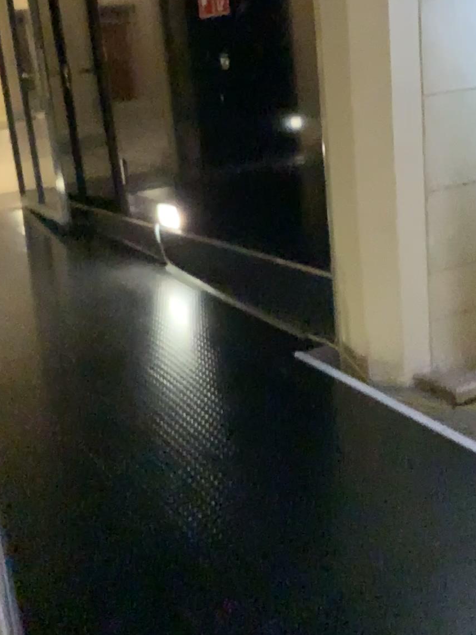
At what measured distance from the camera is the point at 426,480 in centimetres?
293

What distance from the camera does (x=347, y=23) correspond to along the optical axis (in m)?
3.52

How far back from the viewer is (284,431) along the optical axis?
3337 mm

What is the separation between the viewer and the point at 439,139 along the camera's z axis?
3.74 meters

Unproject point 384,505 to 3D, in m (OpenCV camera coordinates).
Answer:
(0.46, 0.60, 2.81)

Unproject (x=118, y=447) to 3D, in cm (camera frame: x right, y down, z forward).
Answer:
(-44, 48, 332)

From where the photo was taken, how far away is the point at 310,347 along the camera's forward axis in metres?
4.19

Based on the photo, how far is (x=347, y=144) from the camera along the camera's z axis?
3688 mm

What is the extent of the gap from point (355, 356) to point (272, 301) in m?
0.53

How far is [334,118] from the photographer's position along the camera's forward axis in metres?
3.67

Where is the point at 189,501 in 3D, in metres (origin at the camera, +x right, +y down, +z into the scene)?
(-0.16, 0.60, 2.91)

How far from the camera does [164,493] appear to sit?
297cm

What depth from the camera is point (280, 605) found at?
239cm
